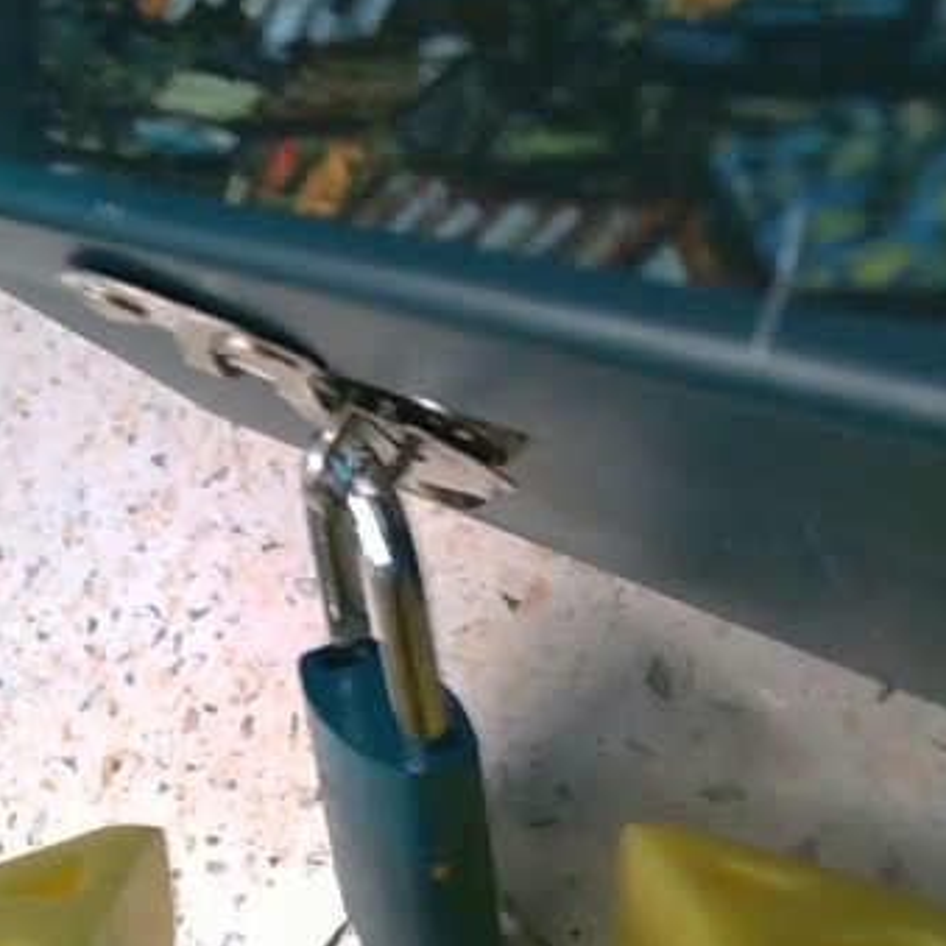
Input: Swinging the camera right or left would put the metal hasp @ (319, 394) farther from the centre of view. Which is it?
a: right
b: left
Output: a
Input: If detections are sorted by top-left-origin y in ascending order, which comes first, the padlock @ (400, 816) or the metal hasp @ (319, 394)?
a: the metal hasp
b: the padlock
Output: a
